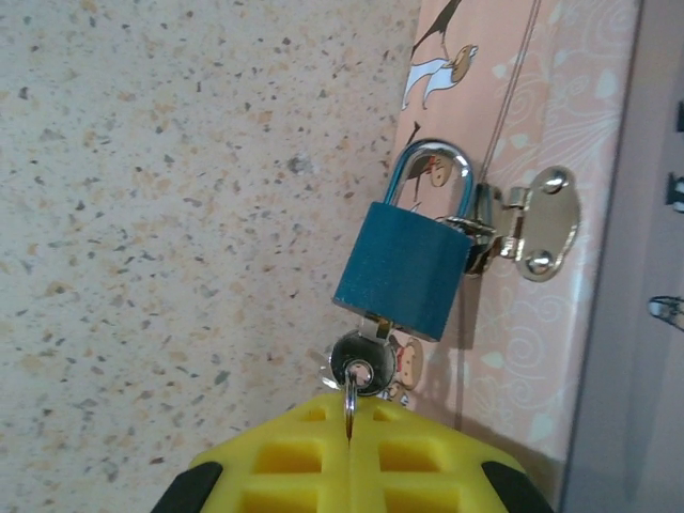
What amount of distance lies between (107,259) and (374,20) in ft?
0.394

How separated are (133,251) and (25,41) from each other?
0.060 m

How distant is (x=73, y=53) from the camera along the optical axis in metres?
0.112

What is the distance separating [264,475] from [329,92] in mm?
121

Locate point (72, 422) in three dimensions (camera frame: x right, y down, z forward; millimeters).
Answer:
(-74, 44, 113)

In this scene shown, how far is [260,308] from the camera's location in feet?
0.440

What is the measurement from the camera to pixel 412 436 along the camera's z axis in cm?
7.2

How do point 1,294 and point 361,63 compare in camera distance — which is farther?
point 361,63

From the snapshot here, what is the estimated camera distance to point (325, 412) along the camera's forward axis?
0.269 ft

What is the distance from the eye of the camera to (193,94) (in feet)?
0.409

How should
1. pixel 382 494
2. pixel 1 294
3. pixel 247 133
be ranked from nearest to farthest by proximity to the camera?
1. pixel 382 494
2. pixel 1 294
3. pixel 247 133

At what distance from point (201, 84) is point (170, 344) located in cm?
7.8

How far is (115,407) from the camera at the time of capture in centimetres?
11.8

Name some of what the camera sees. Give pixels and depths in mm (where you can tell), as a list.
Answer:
- padlock (404, 267): 86 mm
- key (358, 371): 88 mm
- hasp (534, 224)

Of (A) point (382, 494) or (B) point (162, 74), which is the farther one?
(B) point (162, 74)

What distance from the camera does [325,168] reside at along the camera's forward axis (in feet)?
0.468

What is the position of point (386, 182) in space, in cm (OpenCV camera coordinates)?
(1.6, -2.9, 15.3)

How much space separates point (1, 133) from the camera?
0.106 m
